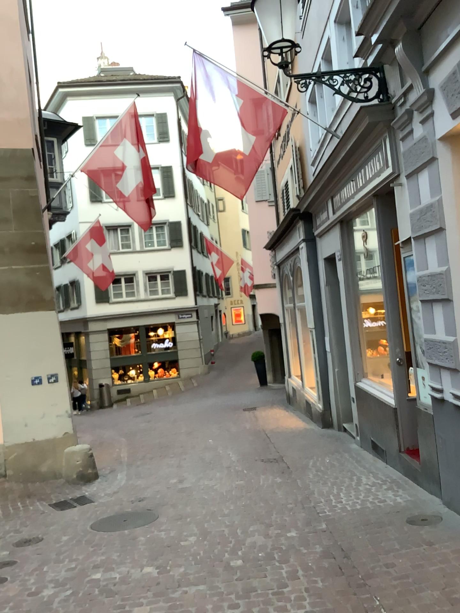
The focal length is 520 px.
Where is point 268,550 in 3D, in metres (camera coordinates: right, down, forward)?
(0.30, 1.92, 3.95)

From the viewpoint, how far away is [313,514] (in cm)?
464

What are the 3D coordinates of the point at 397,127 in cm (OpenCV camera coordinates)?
(148, -152, 452)

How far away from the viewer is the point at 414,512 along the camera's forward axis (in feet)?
14.4

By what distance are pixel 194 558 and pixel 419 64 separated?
418 centimetres

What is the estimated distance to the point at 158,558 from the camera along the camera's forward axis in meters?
4.02

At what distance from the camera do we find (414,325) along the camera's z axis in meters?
4.68

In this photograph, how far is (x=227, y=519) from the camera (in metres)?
4.73

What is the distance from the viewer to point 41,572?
13.1ft

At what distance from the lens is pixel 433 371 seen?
4.43m

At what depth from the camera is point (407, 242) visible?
4.49 metres

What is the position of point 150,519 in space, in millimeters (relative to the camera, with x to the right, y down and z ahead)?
(-747, 2108, 4938)

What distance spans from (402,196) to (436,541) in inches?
110

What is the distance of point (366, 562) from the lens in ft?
11.7
